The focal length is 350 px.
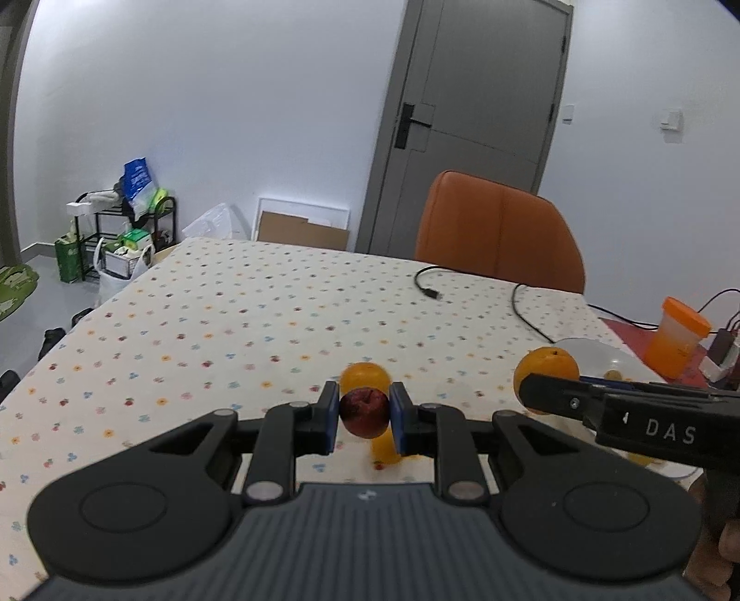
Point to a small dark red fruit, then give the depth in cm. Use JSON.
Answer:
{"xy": [364, 412], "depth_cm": 12.7}

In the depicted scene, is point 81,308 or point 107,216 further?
point 107,216

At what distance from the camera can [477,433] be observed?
0.094 m

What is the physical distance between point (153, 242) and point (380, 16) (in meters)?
1.590

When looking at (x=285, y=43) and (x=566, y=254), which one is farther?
(x=285, y=43)

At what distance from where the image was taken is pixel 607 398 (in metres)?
0.103

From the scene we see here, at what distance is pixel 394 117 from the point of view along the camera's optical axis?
1.461m

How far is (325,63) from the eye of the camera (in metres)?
1.333

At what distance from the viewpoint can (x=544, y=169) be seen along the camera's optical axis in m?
1.564

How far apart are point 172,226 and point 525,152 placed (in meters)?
1.946

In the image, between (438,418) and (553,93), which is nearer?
(438,418)

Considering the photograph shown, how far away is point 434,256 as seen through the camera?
0.603m

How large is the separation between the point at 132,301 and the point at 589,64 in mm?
1946

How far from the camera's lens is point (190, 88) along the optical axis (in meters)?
1.331

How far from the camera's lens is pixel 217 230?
146.1 centimetres

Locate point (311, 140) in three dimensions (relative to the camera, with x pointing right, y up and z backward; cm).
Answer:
(-27.2, 81.9, -151.8)

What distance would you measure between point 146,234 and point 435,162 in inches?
56.77

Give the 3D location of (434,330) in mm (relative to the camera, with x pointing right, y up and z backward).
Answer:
(73, -23, -370)
